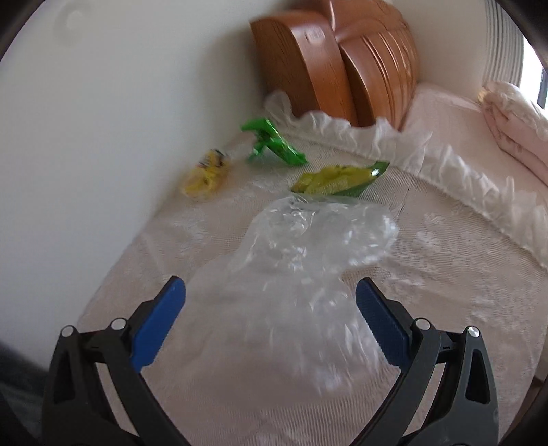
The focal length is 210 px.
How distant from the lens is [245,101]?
0.323 m

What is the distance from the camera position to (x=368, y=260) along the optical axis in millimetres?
173

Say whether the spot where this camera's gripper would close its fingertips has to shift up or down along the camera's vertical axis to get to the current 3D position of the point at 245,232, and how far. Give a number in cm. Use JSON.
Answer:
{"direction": "up", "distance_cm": 2.5}

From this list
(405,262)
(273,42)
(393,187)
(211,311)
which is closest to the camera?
(405,262)

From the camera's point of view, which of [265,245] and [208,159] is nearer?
[265,245]

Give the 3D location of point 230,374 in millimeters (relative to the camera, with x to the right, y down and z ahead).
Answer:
(-34, 129, 144)

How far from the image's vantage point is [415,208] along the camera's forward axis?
0.611 feet

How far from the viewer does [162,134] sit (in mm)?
250

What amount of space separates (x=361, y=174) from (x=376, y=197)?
0.038 metres

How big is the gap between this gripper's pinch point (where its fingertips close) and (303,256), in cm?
7.0

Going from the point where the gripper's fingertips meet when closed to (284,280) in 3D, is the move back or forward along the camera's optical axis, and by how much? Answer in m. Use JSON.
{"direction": "forward", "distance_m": 0.054}

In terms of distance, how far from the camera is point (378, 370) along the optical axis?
11.9 cm

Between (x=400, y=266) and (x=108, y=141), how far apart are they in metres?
0.356

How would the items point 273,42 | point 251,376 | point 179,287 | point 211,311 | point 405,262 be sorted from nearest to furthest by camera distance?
point 179,287
point 251,376
point 405,262
point 211,311
point 273,42

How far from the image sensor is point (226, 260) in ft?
0.695

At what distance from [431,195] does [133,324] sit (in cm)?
27.9

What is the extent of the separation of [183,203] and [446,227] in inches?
13.15

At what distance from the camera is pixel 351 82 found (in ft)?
1.102

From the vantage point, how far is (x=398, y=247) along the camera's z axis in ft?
0.561

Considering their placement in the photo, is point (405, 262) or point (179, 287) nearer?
point (179, 287)

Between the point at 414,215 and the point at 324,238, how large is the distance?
0.334 feet

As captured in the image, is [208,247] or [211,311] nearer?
[211,311]

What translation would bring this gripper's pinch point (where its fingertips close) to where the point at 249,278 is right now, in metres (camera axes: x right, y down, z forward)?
(-0.019, 0.017, 0.063)

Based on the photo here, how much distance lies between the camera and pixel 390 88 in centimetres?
43.6

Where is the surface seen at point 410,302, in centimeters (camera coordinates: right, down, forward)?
(12.0, 6.8, 14.1)

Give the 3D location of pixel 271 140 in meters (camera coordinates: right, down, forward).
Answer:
(0.002, -0.100, 0.245)

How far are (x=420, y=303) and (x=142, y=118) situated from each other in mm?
373
